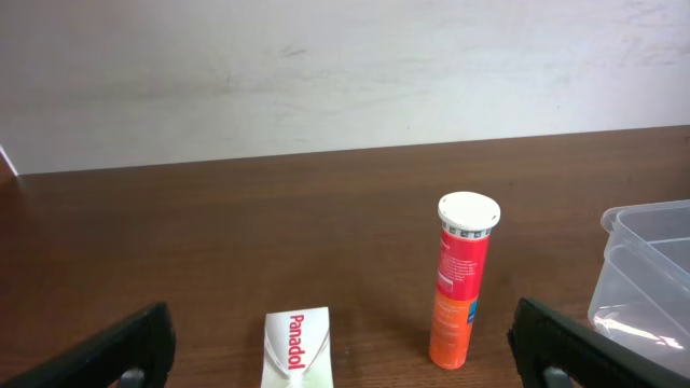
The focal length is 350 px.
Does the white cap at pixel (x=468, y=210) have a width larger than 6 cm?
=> nope
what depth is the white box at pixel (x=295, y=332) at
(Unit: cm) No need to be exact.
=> 26 cm or so.
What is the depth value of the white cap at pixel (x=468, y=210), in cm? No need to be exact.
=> 20 cm from the camera.
